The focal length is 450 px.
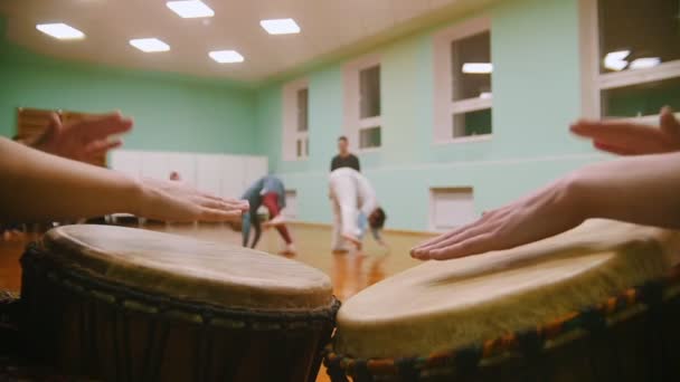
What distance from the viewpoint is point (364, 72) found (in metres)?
7.57

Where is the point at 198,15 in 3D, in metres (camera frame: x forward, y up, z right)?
(3.91, 1.54, -1.24)

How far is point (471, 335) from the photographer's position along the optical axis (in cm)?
50

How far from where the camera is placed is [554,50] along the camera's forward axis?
182 inches

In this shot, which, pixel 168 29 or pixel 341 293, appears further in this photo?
pixel 168 29

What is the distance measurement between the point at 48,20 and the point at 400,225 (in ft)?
15.6

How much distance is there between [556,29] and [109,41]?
5.09m

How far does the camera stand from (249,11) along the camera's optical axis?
4.46 meters

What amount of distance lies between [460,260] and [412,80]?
5.85 m

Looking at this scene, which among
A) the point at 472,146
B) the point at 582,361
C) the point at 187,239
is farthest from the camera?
the point at 472,146

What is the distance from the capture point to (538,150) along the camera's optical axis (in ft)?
15.5

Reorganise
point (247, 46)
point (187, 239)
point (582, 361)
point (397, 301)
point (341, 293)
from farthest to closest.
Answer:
point (247, 46)
point (341, 293)
point (187, 239)
point (397, 301)
point (582, 361)

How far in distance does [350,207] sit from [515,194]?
1978mm

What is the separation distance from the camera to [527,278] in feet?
1.74

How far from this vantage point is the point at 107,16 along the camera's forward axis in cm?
377

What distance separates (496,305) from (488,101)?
213 inches

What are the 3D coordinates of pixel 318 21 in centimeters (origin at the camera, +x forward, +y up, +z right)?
(556, 211, -27)

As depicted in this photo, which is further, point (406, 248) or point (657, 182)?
point (406, 248)

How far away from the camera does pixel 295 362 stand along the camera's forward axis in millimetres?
741

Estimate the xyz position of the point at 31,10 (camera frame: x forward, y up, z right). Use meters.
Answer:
(4.03, 1.63, -2.78)

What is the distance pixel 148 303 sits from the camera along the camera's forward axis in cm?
64

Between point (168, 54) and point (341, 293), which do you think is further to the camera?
point (168, 54)

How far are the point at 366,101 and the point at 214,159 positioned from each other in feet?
12.3
